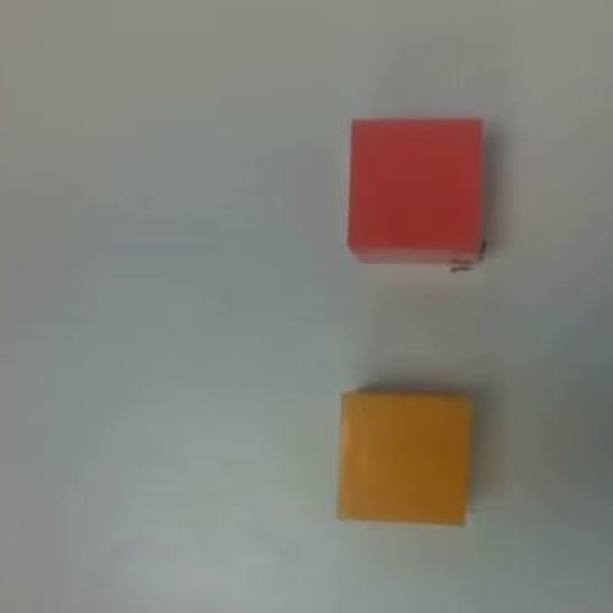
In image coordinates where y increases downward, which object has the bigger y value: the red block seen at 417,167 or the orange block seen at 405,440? the orange block
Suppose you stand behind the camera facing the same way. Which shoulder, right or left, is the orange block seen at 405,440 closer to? right
